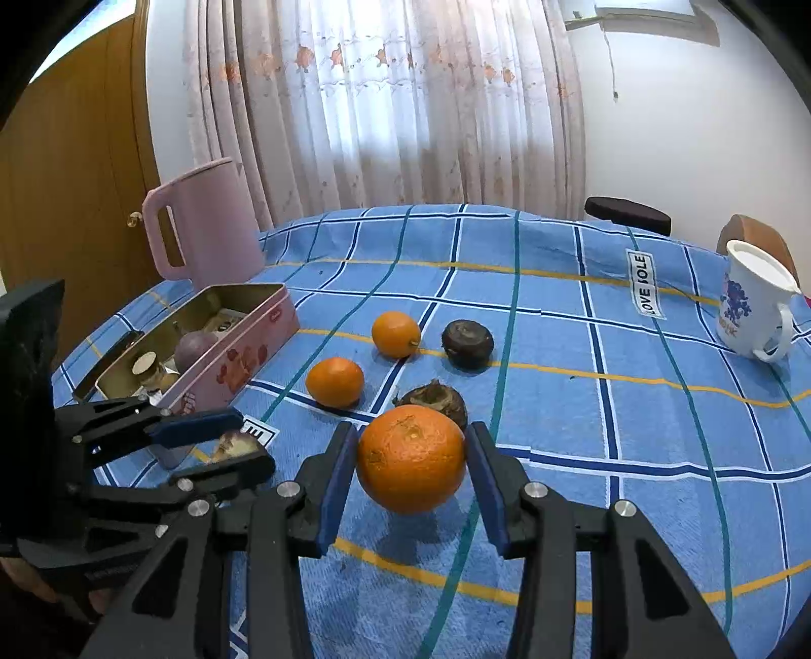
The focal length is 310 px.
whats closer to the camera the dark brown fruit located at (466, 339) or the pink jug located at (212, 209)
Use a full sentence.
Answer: Between the dark brown fruit located at (466, 339) and the pink jug located at (212, 209), the one that comes first in depth is the dark brown fruit.
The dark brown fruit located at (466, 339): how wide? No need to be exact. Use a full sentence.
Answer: Edge to edge, the dark brown fruit located at (466, 339) spans 0.04 m.
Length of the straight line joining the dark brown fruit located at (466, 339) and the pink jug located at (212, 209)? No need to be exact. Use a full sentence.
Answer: The direct distance between the dark brown fruit located at (466, 339) and the pink jug located at (212, 209) works out to 0.43 m.
